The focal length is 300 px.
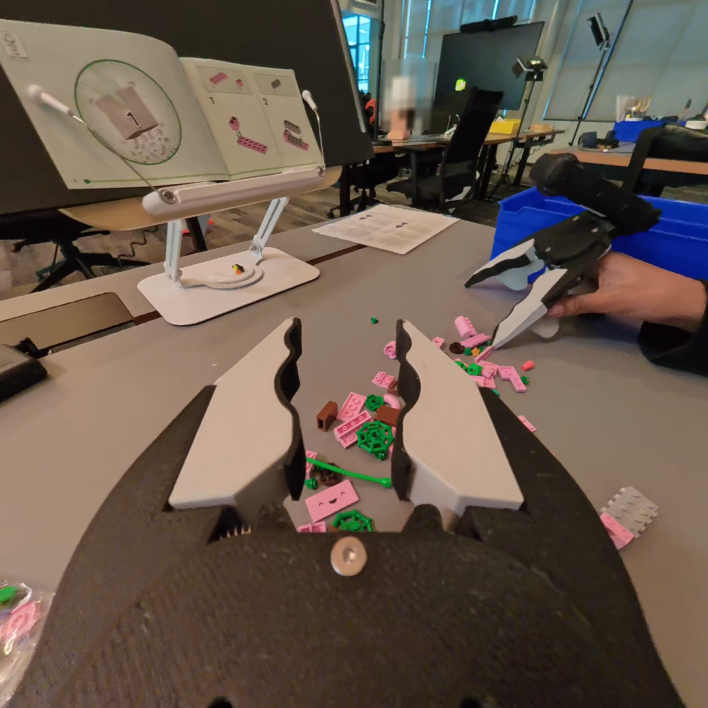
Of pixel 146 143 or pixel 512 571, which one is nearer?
pixel 512 571

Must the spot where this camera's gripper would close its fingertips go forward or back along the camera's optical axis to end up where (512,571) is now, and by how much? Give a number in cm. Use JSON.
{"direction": "back", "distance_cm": 10.4}

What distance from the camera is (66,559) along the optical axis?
0.170 metres

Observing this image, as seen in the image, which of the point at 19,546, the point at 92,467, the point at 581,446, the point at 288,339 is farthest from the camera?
the point at 581,446

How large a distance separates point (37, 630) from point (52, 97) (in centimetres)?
33.2

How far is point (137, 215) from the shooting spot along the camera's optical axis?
25.7 cm

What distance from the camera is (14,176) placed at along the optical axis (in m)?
0.203

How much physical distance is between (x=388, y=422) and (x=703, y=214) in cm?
57.8

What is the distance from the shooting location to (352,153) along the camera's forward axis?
1.394 ft

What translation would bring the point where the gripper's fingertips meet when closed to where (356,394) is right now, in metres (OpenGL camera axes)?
(0.002, -0.051, -0.115)

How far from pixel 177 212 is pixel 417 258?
1.226 feet

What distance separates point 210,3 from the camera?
0.280 metres

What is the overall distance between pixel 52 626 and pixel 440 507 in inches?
2.72

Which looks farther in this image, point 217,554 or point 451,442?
point 451,442

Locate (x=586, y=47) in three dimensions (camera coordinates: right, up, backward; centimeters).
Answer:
(383.8, 506.4, -491.2)

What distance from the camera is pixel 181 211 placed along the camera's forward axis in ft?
0.891

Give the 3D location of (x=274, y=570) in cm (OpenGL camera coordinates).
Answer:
(-1.3, -3.5, -4.8)

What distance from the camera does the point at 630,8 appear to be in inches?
176.16

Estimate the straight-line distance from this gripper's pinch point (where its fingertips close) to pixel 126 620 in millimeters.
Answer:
126

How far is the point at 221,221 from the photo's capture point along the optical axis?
116.79 inches

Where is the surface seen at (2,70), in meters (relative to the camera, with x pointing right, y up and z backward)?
(-0.233, 0.188, -0.197)

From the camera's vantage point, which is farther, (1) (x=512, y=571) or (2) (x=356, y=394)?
(2) (x=356, y=394)

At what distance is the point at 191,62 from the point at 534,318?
0.405 m

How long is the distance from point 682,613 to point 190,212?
17.43 inches

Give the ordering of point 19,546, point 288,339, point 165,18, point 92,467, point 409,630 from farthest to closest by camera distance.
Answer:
1. point 165,18
2. point 92,467
3. point 19,546
4. point 288,339
5. point 409,630

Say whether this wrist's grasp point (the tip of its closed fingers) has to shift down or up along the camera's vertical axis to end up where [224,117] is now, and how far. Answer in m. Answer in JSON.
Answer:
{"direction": "up", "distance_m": 0.219}

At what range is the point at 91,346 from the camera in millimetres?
318
